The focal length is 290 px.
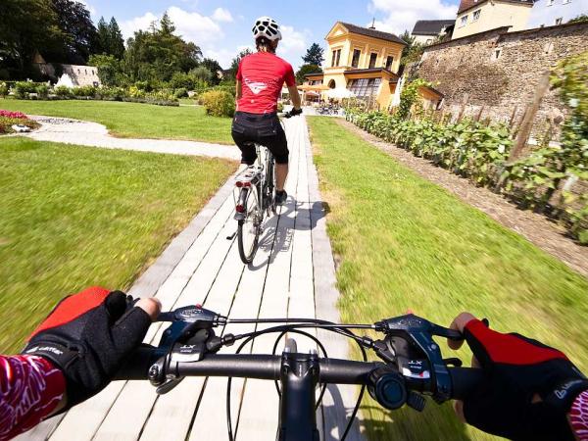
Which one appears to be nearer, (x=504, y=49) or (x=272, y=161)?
(x=272, y=161)

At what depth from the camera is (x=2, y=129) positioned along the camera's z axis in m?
10.2

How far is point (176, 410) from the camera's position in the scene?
1.85 metres

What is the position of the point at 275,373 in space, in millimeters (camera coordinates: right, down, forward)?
(-52, 443, 834)

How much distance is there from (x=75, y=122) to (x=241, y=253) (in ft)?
51.7

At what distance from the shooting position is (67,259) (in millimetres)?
3285

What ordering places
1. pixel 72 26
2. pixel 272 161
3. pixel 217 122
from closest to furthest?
pixel 272 161
pixel 217 122
pixel 72 26

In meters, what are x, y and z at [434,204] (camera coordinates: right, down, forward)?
(3.01, -0.35, 6.18)

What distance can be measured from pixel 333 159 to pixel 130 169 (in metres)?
5.91

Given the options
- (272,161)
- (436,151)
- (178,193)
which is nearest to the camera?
(272,161)

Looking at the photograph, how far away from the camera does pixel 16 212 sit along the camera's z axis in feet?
14.0

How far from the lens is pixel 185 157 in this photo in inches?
329

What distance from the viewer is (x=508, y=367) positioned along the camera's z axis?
2.83ft

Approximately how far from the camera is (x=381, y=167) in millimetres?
8992

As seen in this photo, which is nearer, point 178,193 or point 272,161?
point 272,161

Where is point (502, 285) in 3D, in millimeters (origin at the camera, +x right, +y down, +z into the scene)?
(2545, 796, 3527)

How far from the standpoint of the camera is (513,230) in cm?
525

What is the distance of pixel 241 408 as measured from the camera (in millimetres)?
1891

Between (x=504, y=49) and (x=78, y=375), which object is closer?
(x=78, y=375)

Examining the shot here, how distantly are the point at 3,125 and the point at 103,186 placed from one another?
8.74 meters

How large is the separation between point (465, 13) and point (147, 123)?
50338mm

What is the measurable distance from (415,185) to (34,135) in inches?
504

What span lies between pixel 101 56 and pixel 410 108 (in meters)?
71.8
